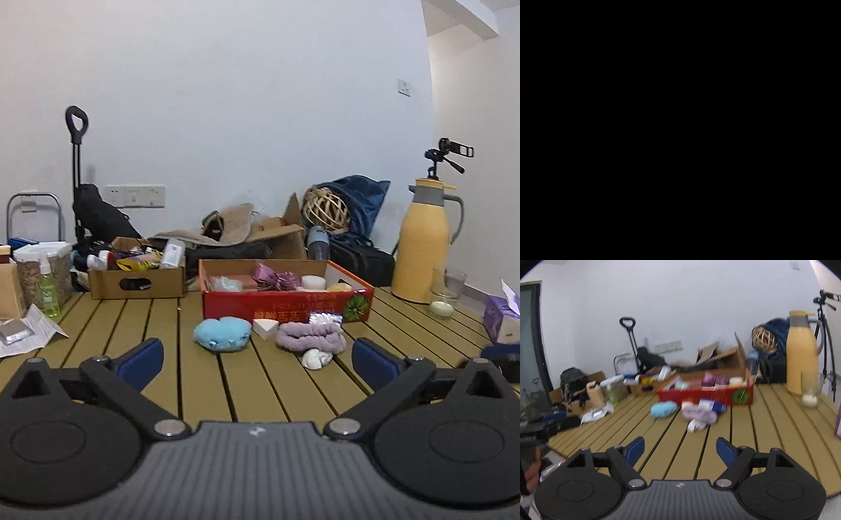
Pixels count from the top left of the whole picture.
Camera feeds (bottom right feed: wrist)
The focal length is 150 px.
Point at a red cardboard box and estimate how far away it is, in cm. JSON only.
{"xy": [706, 395], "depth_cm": 47.1}
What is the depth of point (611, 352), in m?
1.39
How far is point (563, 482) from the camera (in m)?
0.04
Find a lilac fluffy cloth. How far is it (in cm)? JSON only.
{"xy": [700, 414], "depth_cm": 38.9}
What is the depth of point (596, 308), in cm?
119.2
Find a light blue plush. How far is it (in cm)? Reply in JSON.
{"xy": [663, 409], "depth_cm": 46.8}
